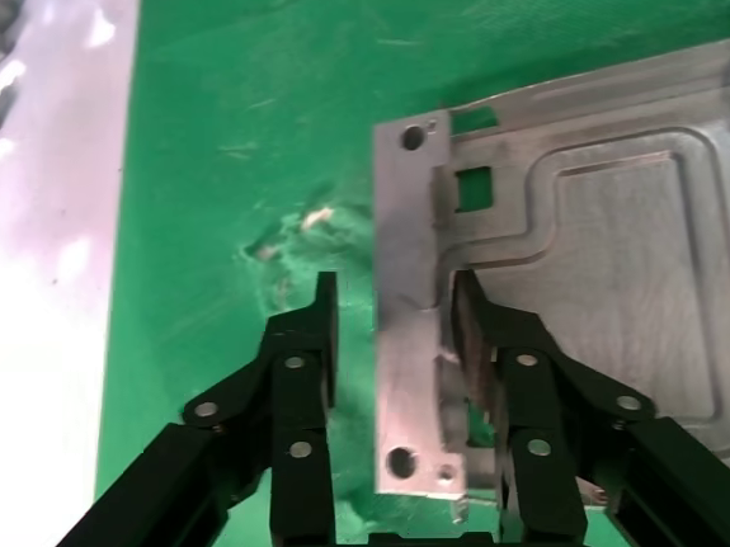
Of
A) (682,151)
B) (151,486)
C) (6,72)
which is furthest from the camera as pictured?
(6,72)

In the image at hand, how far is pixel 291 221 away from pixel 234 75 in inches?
3.07

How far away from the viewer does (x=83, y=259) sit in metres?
0.429

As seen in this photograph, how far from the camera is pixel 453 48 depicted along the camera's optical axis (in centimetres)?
19.3

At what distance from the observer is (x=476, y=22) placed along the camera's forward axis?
191mm

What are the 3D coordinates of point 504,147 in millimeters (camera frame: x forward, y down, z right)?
(176, -40, 44)

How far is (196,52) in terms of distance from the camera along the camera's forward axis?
0.250m

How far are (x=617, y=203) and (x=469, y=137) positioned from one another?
0.051 metres

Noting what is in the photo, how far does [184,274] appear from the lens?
22.3 centimetres

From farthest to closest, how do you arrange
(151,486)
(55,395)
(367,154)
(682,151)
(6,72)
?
(6,72) → (55,395) → (367,154) → (682,151) → (151,486)

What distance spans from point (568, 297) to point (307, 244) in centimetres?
9.2

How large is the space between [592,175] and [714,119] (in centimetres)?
3.4

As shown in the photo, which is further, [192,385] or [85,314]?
[85,314]

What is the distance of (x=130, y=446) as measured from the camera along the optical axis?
0.218 metres

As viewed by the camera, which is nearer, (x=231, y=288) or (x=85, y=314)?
(x=231, y=288)

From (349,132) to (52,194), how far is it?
0.369m

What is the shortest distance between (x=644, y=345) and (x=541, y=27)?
10.6 cm

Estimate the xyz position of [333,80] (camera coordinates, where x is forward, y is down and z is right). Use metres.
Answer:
(0.213, -0.074, -0.012)

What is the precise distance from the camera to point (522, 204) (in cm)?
17.0

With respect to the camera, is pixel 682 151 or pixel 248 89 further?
pixel 248 89

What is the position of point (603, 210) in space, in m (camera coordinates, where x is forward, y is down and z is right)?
(0.160, -0.018, 0.069)

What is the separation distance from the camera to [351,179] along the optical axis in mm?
199

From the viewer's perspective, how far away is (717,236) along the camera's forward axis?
5.71 inches
